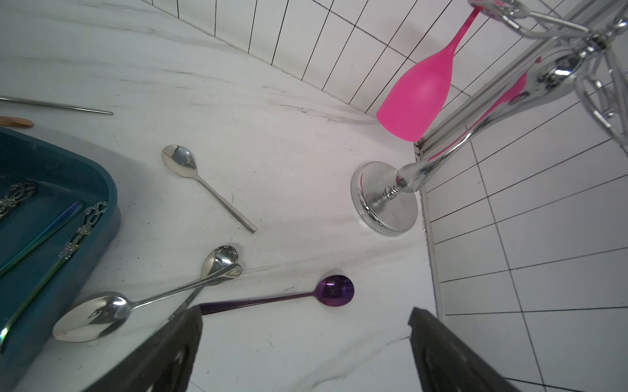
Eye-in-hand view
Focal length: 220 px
Query: What distance lies between the purple spoon near (x=332, y=291) and the tips of the gripper? Answer in cm.
Result: Approx. 22.6 centimetres.
Query: Q: lateral offset of the small silver spoon near (x=177, y=157) from the end effector's fingertips. Answer in cm.
Result: Left by 18.3 centimetres.
Query: How far must the end effector move forward until its tips are level with the small silver spoon near (x=177, y=157)? Answer in cm.
Result: Approx. 23.8 centimetres.
